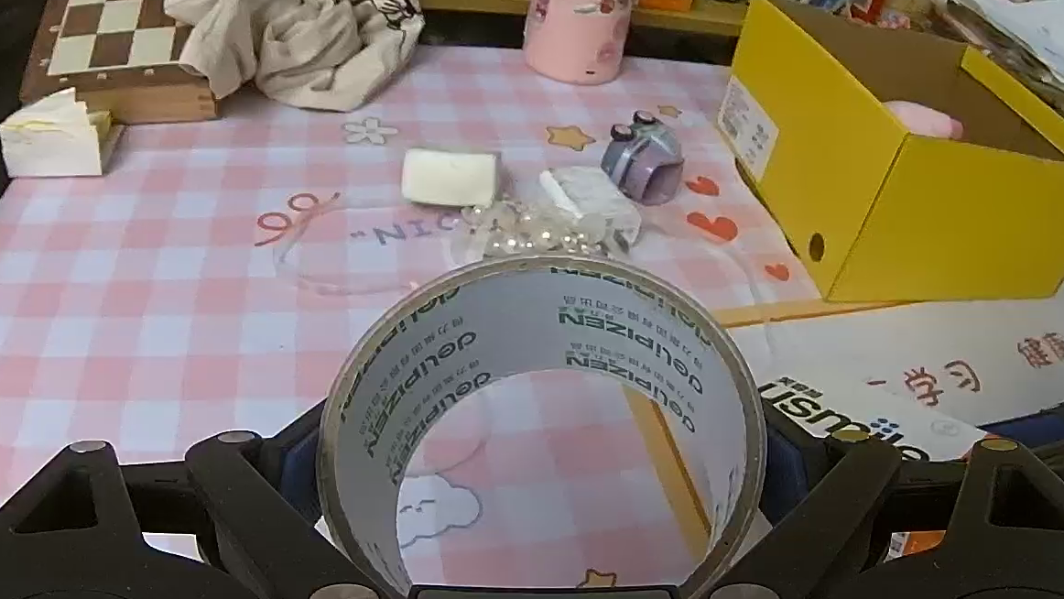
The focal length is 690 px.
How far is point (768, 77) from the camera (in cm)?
46.4
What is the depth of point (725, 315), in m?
0.367
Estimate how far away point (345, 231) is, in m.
0.371
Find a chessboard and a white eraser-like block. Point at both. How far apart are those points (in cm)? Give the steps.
Chessboard: at (110, 39), depth ≈ 39.3 cm
White eraser-like block: at (435, 176), depth ≈ 37.6 cm
Difference in the image plane ≈ 26.5 cm
Depth difference = 39.3 − 37.6 = 1.7 cm
Total distance = √(difference in the image plane² + depth difference²) = √(26.5² + 1.7²) = 26.6 cm
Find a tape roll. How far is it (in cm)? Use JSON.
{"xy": [506, 316], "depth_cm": 14.9}
